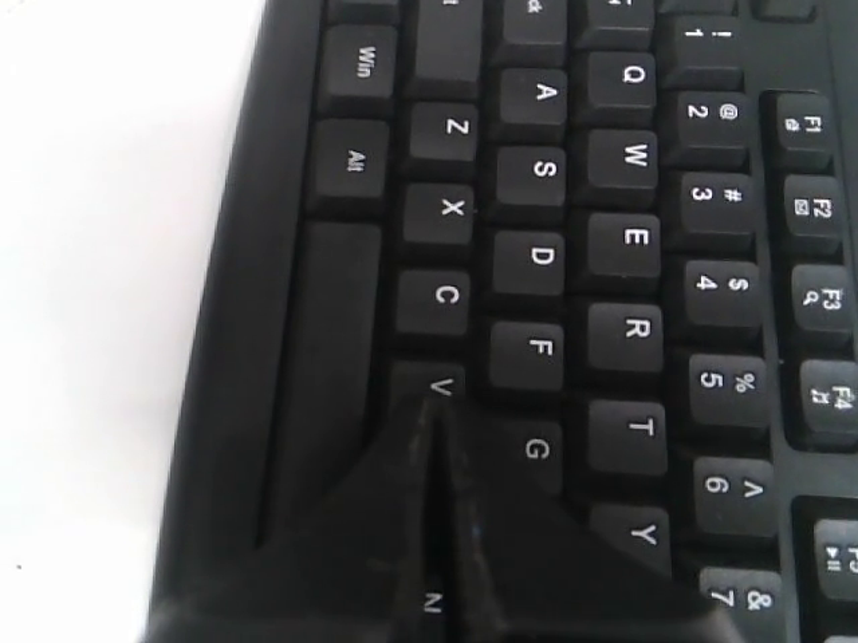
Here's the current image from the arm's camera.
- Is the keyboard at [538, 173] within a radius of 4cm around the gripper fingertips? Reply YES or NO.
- NO
